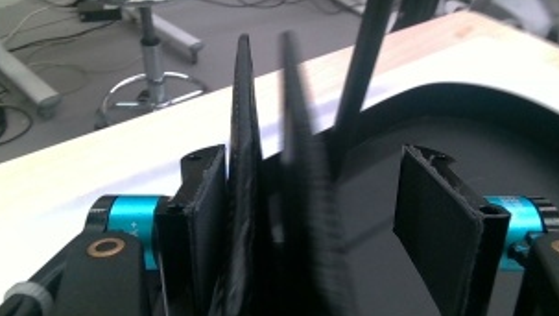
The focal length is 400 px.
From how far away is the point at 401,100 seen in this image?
0.27 metres

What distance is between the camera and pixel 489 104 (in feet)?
0.93

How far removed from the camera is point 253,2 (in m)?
2.12

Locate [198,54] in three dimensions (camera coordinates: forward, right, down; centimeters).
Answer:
(162.7, -32.7, -41.6)

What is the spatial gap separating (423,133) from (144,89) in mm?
1240

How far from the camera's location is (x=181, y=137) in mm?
268

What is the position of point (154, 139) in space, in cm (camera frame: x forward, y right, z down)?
(26.6, -8.3, -1.2)

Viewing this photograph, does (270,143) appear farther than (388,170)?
Yes

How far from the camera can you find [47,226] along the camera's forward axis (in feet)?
0.66

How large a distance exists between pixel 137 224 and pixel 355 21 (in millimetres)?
2144

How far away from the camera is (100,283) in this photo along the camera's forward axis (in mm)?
59

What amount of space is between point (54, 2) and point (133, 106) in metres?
1.04

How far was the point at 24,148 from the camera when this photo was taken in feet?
3.69

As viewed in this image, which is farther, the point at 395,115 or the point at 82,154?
the point at 395,115

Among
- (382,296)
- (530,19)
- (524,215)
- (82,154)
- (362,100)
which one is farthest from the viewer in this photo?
(530,19)

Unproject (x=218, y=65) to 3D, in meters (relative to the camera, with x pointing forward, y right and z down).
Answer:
(1.585, -0.239, -0.362)

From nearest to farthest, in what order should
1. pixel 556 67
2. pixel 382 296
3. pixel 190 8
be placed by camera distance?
pixel 382 296 < pixel 556 67 < pixel 190 8

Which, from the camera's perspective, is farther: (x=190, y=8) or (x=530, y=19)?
(x=190, y=8)

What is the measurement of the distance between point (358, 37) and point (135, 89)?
1299 mm

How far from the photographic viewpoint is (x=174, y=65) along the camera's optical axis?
1.54m

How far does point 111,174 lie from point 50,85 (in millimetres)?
1354

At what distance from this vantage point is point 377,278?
18.8 cm

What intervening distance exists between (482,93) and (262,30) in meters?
1.70
